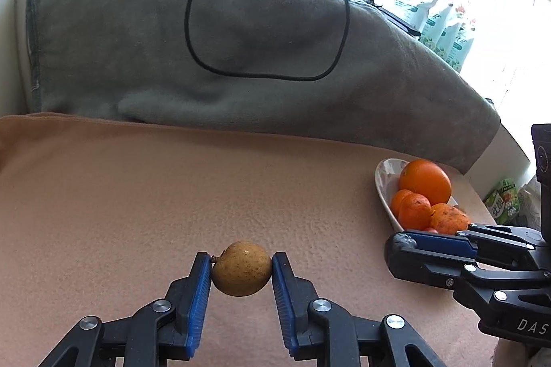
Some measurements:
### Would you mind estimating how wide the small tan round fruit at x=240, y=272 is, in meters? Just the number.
0.03

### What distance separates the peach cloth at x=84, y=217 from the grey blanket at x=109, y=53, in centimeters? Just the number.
16

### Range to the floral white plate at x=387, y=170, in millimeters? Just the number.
273

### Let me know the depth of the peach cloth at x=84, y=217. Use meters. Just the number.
0.17

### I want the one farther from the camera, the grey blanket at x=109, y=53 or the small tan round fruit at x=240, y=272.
grey blanket

